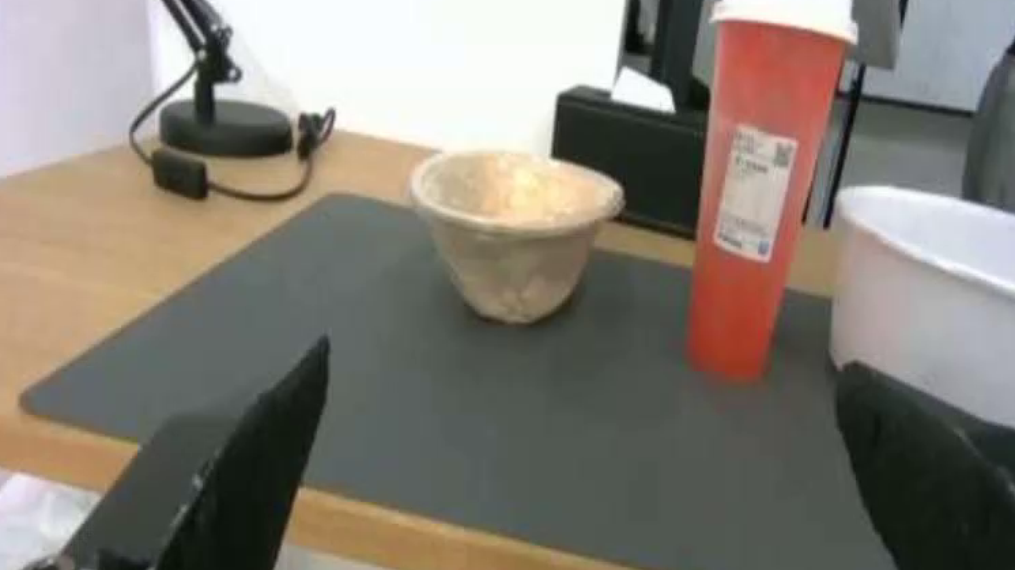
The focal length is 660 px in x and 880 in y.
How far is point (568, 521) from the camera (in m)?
0.309
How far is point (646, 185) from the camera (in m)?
0.730
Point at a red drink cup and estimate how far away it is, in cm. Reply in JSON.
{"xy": [785, 30], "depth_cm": 37.4}
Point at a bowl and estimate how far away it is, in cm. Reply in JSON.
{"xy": [509, 237], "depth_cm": 40.7}
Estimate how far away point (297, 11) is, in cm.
91.8
